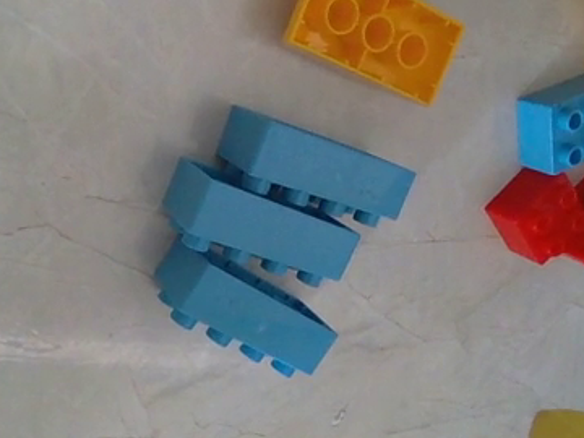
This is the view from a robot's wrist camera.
<question>What's the camera depth reading for the point at 320,232 (m)? Digits only.</question>
<answer>0.224</answer>
<question>At which pixel can you see a red brick, and how far away, in m?</question>
<answer>576,219, 0.293 m</answer>
<question>Estimate the distance that separates the point at 221,313 and the point at 114,226. Report lengths in m. Digits only.</question>
<answer>0.049</answer>
